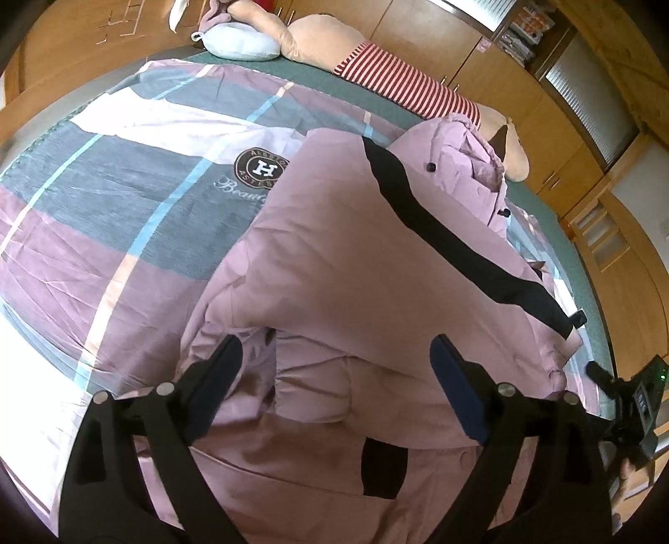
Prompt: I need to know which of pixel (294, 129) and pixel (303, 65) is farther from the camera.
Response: Pixel (303, 65)

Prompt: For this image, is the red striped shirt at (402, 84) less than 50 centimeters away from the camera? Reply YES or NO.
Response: NO

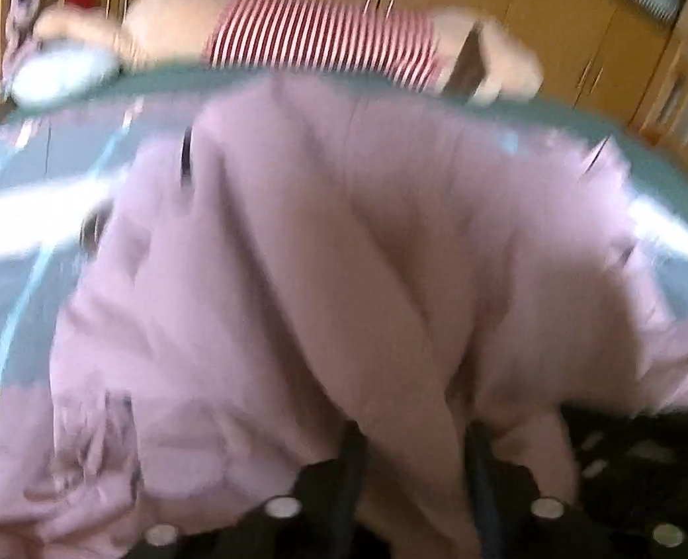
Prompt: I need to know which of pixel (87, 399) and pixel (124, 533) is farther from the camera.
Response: Pixel (87, 399)

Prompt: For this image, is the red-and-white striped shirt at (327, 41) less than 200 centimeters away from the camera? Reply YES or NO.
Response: YES

